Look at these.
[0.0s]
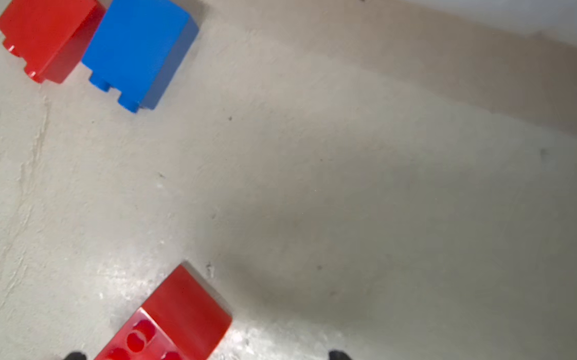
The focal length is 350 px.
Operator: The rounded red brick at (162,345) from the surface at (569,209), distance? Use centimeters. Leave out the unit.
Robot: 15.5
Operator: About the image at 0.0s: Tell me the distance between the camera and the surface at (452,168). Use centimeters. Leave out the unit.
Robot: 14.9
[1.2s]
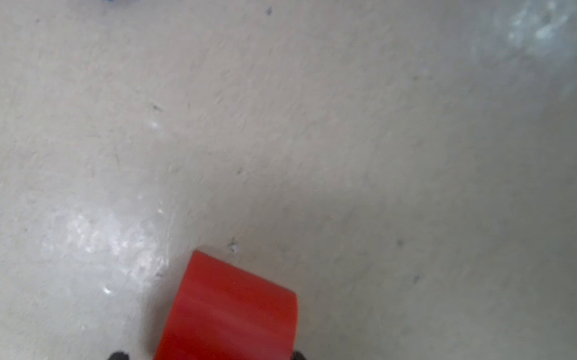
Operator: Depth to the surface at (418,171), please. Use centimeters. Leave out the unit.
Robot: 10.4
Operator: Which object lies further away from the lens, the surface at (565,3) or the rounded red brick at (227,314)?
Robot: surface at (565,3)
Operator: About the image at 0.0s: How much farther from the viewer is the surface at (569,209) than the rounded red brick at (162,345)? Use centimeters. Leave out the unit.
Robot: 2.0
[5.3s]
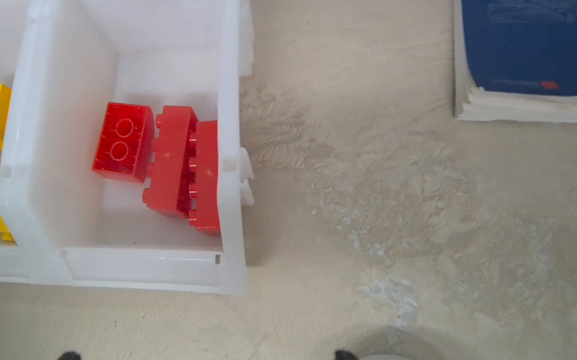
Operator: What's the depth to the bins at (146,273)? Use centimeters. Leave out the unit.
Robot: 18.7
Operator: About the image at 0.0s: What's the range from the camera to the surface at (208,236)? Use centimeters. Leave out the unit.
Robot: 14.7
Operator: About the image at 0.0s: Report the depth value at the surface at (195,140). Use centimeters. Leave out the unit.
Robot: 14.6
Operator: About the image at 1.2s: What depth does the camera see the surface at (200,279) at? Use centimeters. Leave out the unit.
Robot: 8.4
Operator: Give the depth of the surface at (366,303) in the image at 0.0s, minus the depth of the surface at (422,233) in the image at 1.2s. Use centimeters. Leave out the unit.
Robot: 4.3
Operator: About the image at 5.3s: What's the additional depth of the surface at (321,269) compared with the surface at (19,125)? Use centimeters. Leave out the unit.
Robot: 6.3
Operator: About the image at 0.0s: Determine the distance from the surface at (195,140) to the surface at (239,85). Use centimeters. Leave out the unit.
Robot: 2.8
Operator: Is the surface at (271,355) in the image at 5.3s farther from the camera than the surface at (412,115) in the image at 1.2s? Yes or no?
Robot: Yes.
